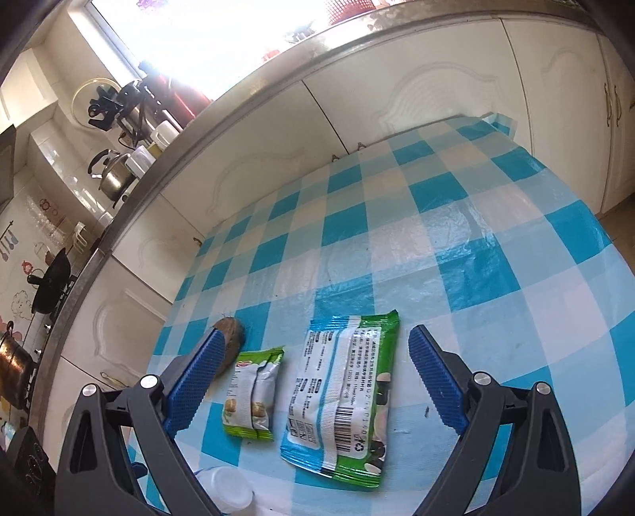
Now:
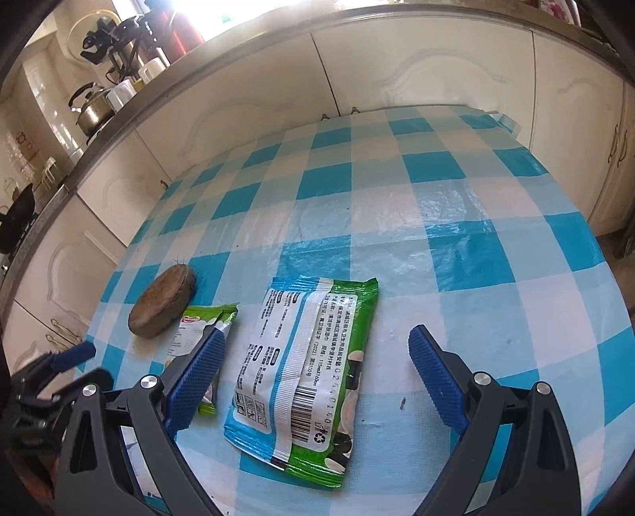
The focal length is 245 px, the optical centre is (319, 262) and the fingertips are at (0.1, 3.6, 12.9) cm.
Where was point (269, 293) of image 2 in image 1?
[309, 334]
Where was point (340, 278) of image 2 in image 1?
[366, 313]
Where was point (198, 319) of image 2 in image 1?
[250, 363]
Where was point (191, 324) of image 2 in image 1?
[245, 368]
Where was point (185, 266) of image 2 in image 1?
[233, 319]
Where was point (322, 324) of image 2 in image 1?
[354, 355]
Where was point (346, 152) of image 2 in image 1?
[359, 192]
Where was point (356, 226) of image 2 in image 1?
[375, 265]
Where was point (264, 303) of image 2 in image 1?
[305, 343]
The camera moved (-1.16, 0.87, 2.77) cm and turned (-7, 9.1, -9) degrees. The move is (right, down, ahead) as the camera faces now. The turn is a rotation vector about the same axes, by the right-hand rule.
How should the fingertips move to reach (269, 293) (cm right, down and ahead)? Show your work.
In image 1: (309, 334)
Lens distortion: small
Without the rotation = (309, 334) rotated by (7, -9.1, 9) degrees = (262, 298)
Disparity in x = 262 − 269 = -7 px, too small to triangulate
Depth by eye ≈ 15.7 cm
Right of the camera = (x − centre x) × depth / focal length = (269 − 319) × 15.7 / 245 = -3.2 cm
Down from the camera = (y − centre y) × depth / focal length = (293 − 262) × 15.7 / 245 = 2.0 cm
Offset = (right, down, depth) − fingertips = (-3.2, 2.0, 15.7) − (0.1, 3.6, 12.9) = (-3.3, -1.6, 2.8) cm
If I closed now, would that point be between the fingertips? no
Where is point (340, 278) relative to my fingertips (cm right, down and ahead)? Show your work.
In image 1: (366, 313)
Lens distortion: too large to triangulate
Depth by eye ≈ 15.9 cm
Right of the camera = (x − centre x) × depth / focal length = (340 − 319) × 15.9 / 245 = 1.4 cm
Down from the camera = (y − centre y) × depth / focal length = (278 − 262) × 15.9 / 245 = 1.0 cm
Offset = (right, down, depth) − fingertips = (1.4, 1.0, 15.9) − (0.1, 3.6, 12.9) = (1.3, -2.6, 3.0) cm
If I closed now, would that point be between the fingertips? no
